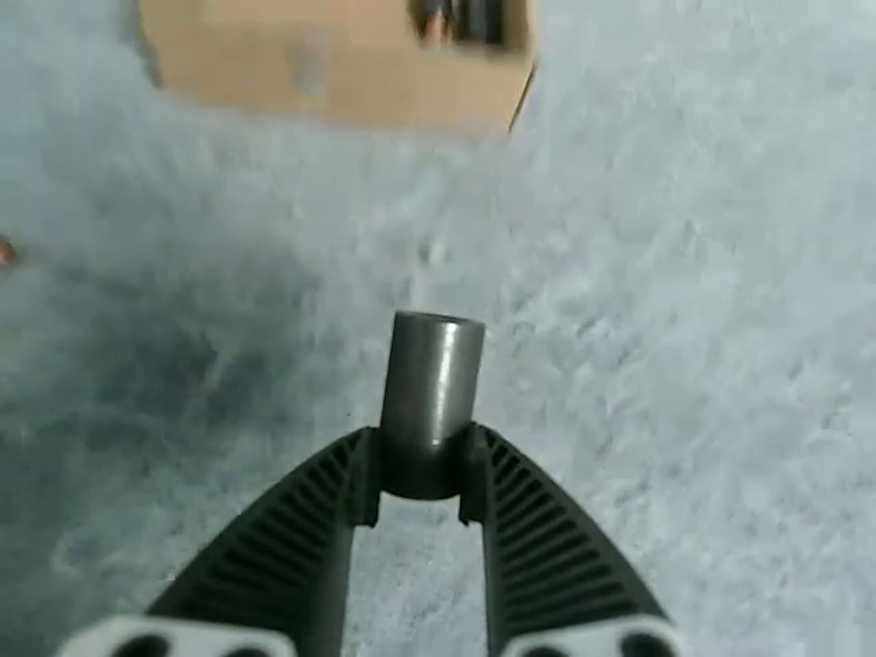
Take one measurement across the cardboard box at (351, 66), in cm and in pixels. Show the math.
True size ≈ 14.9 cm
Edges: (155, 66), (533, 66)
Size in the image = 533 - 155 = 378 px
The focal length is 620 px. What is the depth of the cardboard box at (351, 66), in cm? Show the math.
Depth = focal length * true size / size in the image = 620 * 14.9 / 378 = 24.4 cm
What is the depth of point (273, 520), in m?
0.094
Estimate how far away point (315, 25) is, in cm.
28.7
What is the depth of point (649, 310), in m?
0.263
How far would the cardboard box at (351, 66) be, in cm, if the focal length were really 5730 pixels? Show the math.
Depth = focal length * true size / size in the image = 5730 * 14.9 / 378 = 225.9 cm
